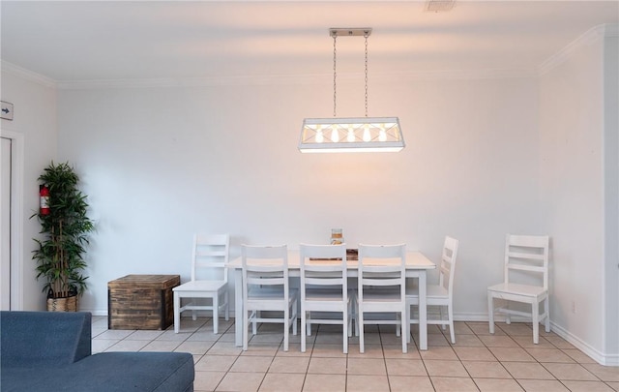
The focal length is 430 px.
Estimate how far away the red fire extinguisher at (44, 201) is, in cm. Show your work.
Edges: (44, 184), (44, 215)
True span ≈ 32.1 cm
Span in pixels = 215 - 184 = 31 px
Depth = focal length × true span / span in pixels = 430 × 32.1 / 31 = 445.3 cm
